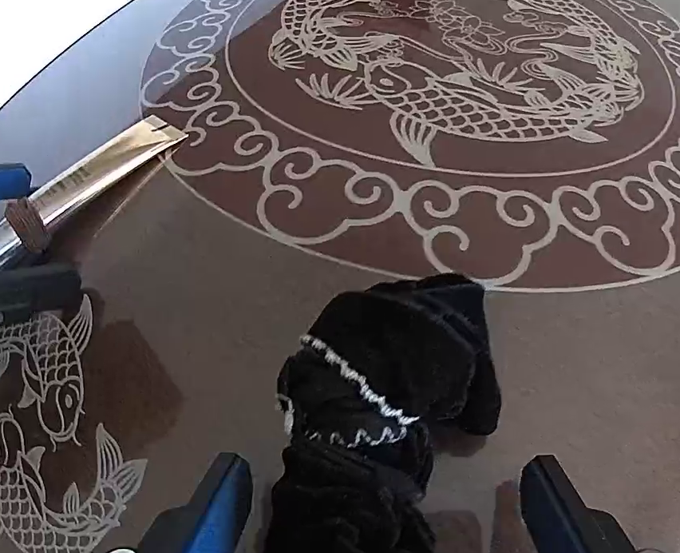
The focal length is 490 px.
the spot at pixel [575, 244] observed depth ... 16.5 centimetres.
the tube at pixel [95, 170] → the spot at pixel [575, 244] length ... 20.5 centimetres.
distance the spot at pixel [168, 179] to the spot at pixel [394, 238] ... 10.5 centimetres.
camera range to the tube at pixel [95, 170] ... 20.4 centimetres.
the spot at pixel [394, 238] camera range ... 17.5 centimetres.
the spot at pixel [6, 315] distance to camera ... 14.8 centimetres.
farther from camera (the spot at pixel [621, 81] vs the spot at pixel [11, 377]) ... The spot at pixel [621, 81].
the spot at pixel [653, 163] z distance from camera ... 18.4 centimetres.
